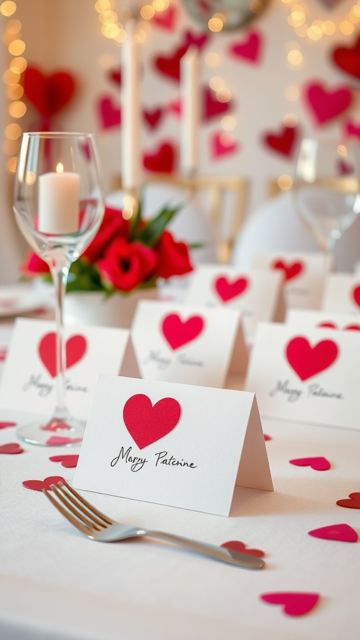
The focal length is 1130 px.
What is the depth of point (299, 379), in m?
0.903
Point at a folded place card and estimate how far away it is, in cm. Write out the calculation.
Location: (173, 444)
Endpoints: (84, 436), (265, 454)
Span in the image = √((265 - 84)² + (454 - 436)²) = 182 px
True span ≈ 11.7 cm
Distance from the camera = focal length × true span / span in the image = 1130 × 11.7 / 182 = 72.6 cm
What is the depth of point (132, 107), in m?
1.315
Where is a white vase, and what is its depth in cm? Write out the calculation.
Location: (104, 308)
Endpoints: (64, 312), (156, 298)
Span in the image = √((156 - 64)² + (312 - 298)²) = 93 px
True span ≈ 8.8 cm
Distance from the camera = focal length × true span / span in the image = 1130 × 8.8 / 93 = 106.9 cm
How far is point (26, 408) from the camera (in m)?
0.907
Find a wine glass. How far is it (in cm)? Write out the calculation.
Location: (57, 239)
Endpoints: (57, 442), (59, 134)
Span in the image = √((59 - 57)² + (442 - 134)²) = 308 px
True span ≈ 22.3 cm
Distance from the camera = focal length × true span / span in the image = 1130 × 22.3 / 308 = 81.8 cm
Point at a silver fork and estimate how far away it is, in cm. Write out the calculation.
Location: (122, 532)
Endpoints: (43, 492), (262, 567)
Span in the image = √((262 - 43)² + (567 - 492)²) = 231 px
True span ≈ 13.8 cm
Distance from the camera = focal length × true span / span in the image = 1130 × 13.8 / 231 = 67.5 cm
